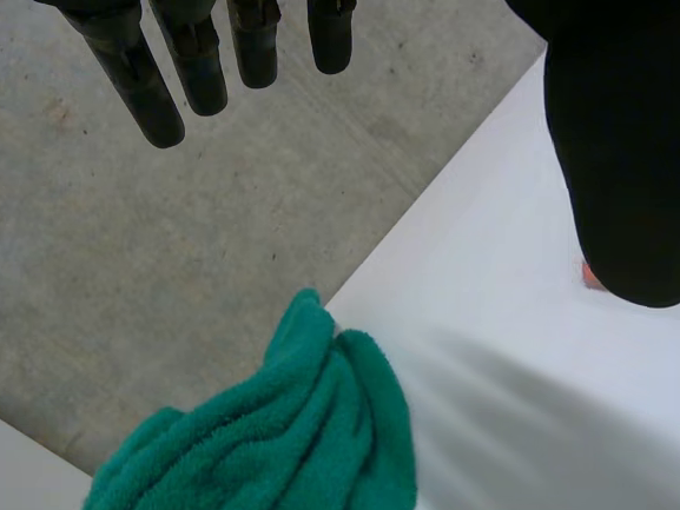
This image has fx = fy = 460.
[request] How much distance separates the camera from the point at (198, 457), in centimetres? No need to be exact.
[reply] Its depth is about 25 centimetres.
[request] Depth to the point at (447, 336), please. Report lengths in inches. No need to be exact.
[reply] I'd say 14 inches.
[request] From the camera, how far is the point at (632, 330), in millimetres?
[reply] About 228 millimetres from the camera.
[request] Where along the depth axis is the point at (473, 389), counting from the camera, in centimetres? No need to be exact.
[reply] Around 29 centimetres.
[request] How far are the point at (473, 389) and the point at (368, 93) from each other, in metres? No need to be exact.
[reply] Close to 0.48 metres.
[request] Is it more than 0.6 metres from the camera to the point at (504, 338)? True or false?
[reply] False
